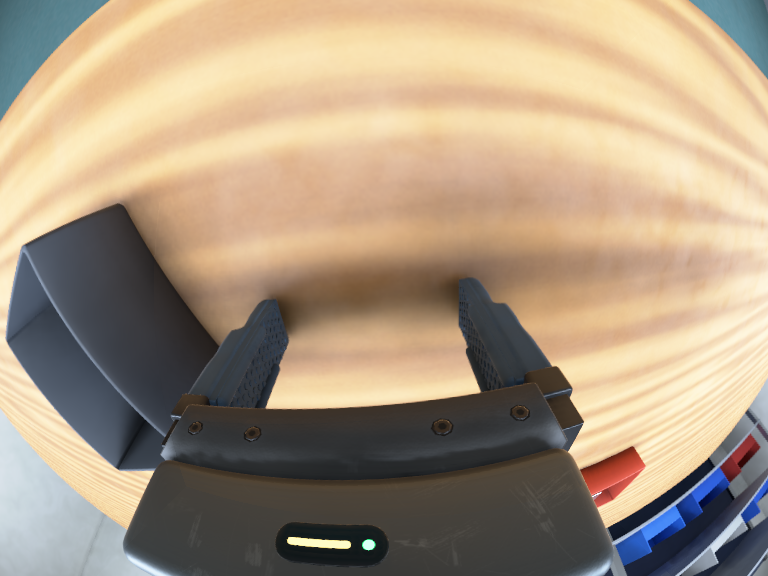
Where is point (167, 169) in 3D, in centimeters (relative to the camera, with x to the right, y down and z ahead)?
(-11.4, -6.2, 11.6)

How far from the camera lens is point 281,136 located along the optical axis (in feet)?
0.380

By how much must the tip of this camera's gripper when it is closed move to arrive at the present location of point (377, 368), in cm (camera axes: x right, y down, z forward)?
(0.4, 3.7, 2.3)

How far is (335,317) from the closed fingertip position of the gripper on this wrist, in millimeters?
20

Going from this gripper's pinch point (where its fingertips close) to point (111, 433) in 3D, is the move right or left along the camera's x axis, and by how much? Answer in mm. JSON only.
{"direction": "left", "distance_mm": 215}

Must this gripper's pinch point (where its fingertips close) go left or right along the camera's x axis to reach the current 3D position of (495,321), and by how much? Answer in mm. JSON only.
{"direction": "right", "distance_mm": 51}

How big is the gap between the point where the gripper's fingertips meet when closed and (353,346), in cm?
2.8

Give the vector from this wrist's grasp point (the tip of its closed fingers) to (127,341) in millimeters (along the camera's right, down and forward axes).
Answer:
(-114, 13, -52)

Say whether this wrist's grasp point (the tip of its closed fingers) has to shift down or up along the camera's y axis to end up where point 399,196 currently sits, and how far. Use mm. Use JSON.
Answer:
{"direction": "up", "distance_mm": 55}

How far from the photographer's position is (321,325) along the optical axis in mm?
161

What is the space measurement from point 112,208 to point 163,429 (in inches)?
4.82

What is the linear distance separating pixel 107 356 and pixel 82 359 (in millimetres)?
144

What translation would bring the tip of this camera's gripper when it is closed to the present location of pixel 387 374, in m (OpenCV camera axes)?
(0.010, 0.042, 0.026)

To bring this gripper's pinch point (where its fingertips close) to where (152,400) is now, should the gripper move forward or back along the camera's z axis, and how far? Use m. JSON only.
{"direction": "back", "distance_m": 0.052}

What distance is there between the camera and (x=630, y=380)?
20.6 cm

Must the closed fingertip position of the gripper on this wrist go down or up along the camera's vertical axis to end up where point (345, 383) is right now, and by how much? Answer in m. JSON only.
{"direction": "down", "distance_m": 0.049}

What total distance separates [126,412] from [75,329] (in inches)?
6.33

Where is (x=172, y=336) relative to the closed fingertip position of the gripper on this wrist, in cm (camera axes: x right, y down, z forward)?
(-10.8, 1.4, -2.2)

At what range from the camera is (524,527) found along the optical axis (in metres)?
0.032

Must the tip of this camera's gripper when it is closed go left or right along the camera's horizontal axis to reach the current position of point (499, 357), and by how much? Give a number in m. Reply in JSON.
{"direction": "right", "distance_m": 0.046}
